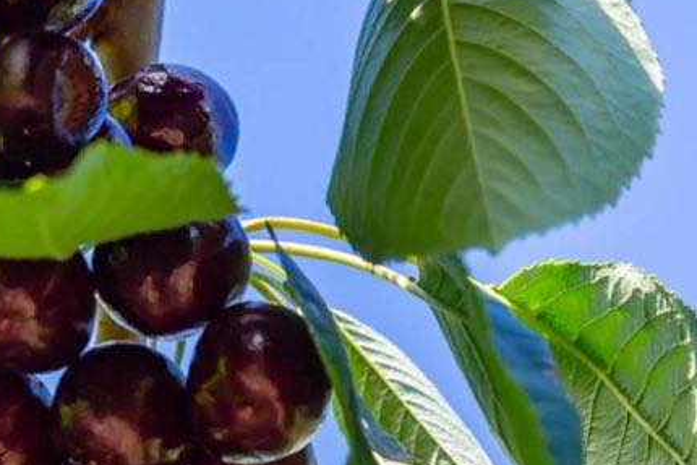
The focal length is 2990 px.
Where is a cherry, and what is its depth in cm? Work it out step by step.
Position in the image: (256, 384)
Opposite edges: (252, 462), (261, 303)
Size in the image = sqrt((261 - 252)^2 + (462 - 303)^2) = 159 px
True size: about 2.5 cm
Depth = focal length * true size / size in the image = 2990 * 2.5 / 159 = 47.0 cm
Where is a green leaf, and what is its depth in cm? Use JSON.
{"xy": [488, 83], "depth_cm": 47.3}
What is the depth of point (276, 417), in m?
0.46
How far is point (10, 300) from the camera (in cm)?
45.4
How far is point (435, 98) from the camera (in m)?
0.47
